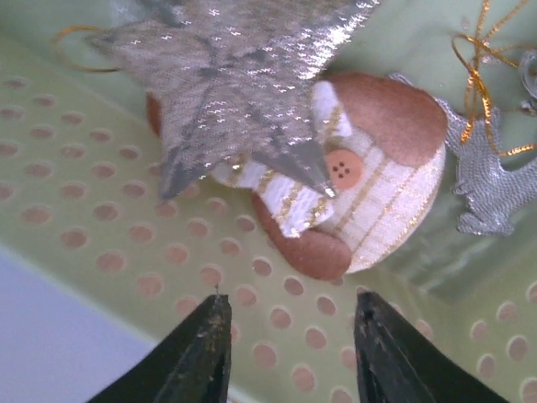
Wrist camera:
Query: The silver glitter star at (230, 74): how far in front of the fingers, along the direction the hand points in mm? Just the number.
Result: 49
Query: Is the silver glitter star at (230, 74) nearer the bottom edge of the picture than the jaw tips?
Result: no
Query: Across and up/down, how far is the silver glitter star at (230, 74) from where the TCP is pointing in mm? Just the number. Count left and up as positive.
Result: (+20, +54)
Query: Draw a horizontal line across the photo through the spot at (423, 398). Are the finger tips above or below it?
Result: above
